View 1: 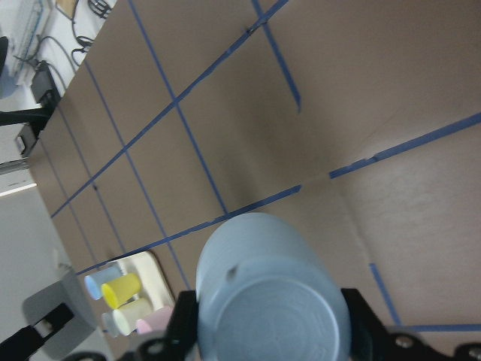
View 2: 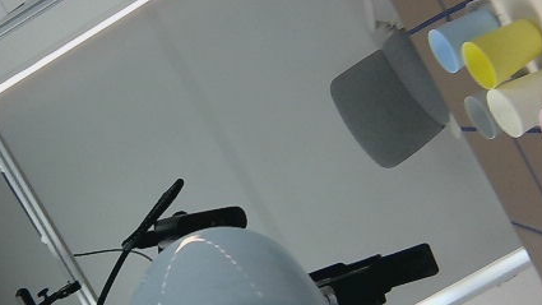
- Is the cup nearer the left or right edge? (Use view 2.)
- Right.
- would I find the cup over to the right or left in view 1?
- Left.
